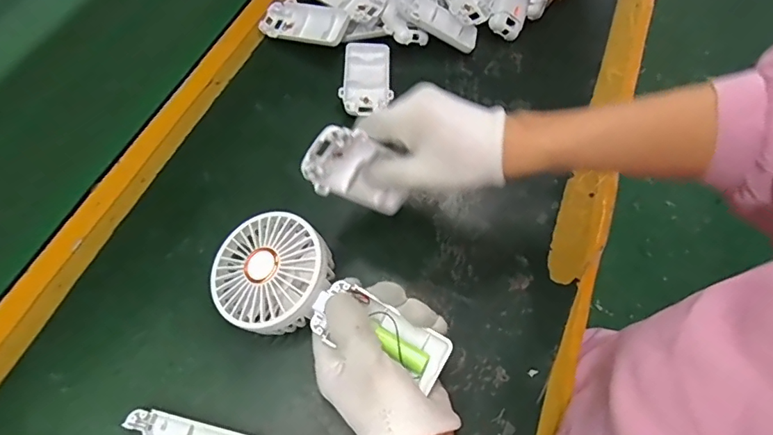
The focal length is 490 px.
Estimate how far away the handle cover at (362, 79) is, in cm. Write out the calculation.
Endpoints: (365, 43), (365, 115)
True span ≈ 7.5 cm
Span in pixels = 115 − 43 = 72 px
Distance from the camera = focal length × true span ÷ span in pixels = 490 × 7.5 ÷ 72 = 51.0 cm
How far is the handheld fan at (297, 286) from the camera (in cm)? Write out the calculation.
Endpoints: (214, 258), (452, 344)
True span ≈ 18.0 cm
Span in pixels = √((452 − 214)² + (344 − 258)²) = 253 px
Distance from the camera = focal length × true span ÷ span in pixels = 490 × 18.0 ÷ 253 = 34.9 cm
